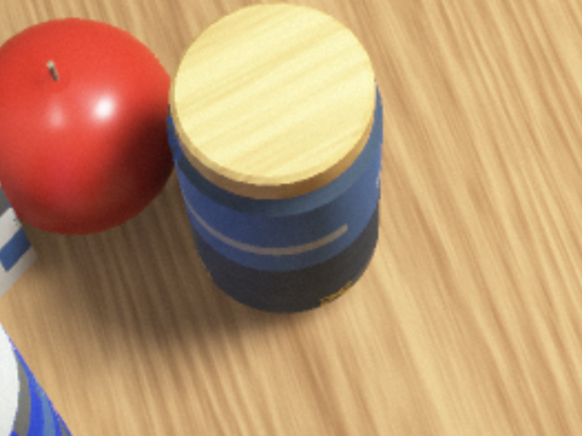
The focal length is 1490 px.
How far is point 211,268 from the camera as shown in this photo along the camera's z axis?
0.565 metres

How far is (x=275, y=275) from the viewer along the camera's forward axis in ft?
1.763

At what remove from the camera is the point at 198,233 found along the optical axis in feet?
1.781

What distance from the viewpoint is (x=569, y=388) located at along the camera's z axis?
56.3 cm

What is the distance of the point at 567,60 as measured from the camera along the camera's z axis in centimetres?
61.9

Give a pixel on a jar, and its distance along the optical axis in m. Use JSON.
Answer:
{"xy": [279, 153], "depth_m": 0.476}

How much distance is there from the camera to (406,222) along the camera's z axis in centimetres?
59.3
